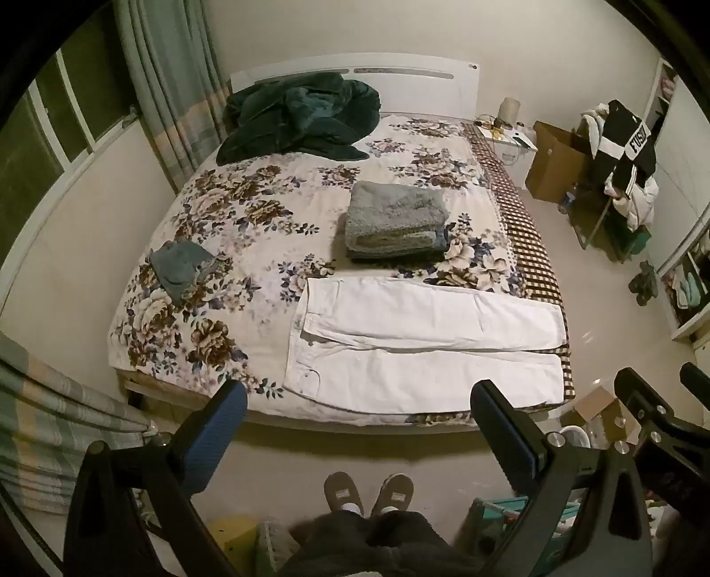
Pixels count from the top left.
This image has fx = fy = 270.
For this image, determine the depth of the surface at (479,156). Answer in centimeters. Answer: Looks like 119.7 cm.
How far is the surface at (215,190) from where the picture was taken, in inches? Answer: It's roughly 43.1 in from the lens.
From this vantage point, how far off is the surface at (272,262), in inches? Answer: It's roughly 33.6 in from the lens.
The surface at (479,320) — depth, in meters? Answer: Roughly 0.712 m.
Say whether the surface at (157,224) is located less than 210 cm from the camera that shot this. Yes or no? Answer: Yes
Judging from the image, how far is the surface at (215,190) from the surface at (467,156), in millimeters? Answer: Somewhere around 1276 mm.
